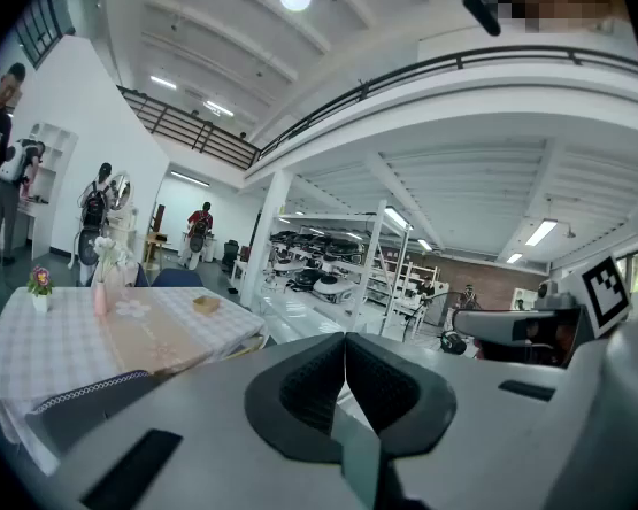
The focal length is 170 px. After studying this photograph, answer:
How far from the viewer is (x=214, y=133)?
144.22 inches

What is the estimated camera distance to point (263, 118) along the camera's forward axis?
507.8 cm

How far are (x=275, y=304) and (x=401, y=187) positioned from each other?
2.527 m

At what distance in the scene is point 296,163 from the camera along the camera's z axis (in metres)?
2.335

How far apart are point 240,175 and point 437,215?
4935mm

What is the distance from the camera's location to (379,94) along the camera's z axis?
1237 mm

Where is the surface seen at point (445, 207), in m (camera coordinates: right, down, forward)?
(2.263, -0.867, 2.585)

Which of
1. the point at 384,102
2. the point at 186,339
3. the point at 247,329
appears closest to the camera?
the point at 186,339

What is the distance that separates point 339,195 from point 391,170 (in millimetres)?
1767

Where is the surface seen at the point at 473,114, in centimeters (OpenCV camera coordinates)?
(107.5, -102.4, 73.9)

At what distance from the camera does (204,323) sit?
721 millimetres

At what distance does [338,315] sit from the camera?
1.358 m

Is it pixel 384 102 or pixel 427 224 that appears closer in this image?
pixel 384 102

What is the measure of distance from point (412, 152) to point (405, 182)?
2.303ft

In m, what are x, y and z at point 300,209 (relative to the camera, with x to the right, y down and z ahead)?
(-0.575, -1.387, 5.219)

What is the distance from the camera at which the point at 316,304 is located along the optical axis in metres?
1.553

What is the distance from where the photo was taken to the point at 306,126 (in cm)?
294.2

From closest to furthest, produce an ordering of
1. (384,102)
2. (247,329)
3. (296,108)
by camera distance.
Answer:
1. (247,329)
2. (384,102)
3. (296,108)

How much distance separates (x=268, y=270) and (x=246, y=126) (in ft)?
21.385

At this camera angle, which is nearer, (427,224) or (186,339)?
(186,339)

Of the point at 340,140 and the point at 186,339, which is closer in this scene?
the point at 186,339

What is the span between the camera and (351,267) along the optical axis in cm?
132.6

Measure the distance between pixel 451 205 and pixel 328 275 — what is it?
2.474 m
